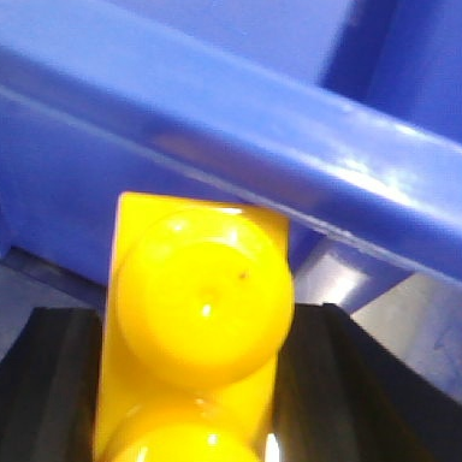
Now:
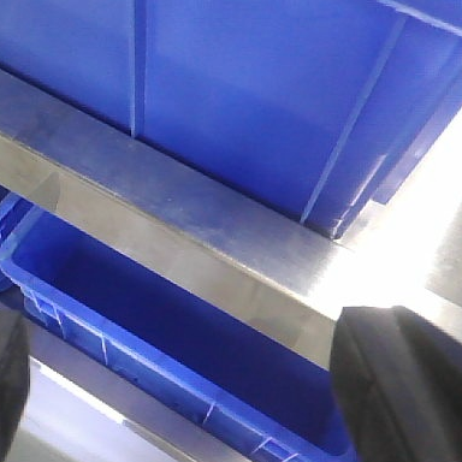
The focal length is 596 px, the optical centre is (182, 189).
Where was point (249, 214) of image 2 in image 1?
hidden
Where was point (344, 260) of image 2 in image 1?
hidden
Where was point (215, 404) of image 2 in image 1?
hidden
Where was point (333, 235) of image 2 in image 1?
hidden
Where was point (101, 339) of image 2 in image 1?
hidden
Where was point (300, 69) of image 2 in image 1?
hidden
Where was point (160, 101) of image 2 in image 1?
[20, 228]
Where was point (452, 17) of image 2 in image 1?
[398, 247]
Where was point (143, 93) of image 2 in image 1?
out of view
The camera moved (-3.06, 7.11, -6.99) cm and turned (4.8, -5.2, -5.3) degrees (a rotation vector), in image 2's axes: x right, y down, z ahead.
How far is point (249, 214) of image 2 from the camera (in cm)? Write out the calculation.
Same point in image 1: hidden, so can't triangulate
Estimated depth: about 29.3 cm
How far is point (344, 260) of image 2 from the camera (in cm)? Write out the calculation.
Same point in image 1: hidden, so can't triangulate
Estimated depth: about 28.2 cm
